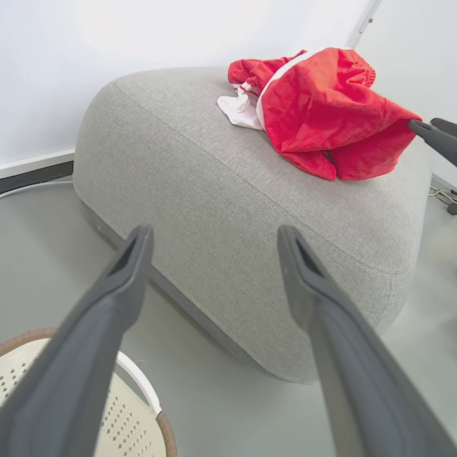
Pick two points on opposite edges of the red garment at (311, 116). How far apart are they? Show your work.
True size ≈ 14.4 cm
Edge pixels: (276, 150), (367, 64)
Size in pixels = sqrt((367 - 276)^2 + (150 - 64)^2) = 125 px
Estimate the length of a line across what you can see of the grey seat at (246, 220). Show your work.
True size ≈ 47.0 cm
Edge pixels: (75, 152), (407, 285)
Size in pixels = sqrt((407 - 75)^2 + (285 - 152)^2) = 358 px
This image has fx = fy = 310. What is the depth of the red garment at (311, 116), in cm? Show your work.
Distance from the camera = focal length * true size / size in pixels = 310 * 14.4 / 125 = 35.7 cm
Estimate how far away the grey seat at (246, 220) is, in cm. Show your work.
Distance from the camera = focal length * true size / size in pixels = 310 * 47.0 / 358 = 40.7 cm
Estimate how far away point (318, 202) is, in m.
0.35
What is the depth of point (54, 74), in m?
0.51
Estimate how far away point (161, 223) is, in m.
0.42
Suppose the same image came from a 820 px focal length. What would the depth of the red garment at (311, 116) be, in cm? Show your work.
Distance from the camera = focal length * true size / size in pixels = 820 * 14.4 / 125 = 94.5 cm
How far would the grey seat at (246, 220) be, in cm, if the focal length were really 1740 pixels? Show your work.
Distance from the camera = focal length * true size / size in pixels = 1740 * 47.0 / 358 = 228.4 cm
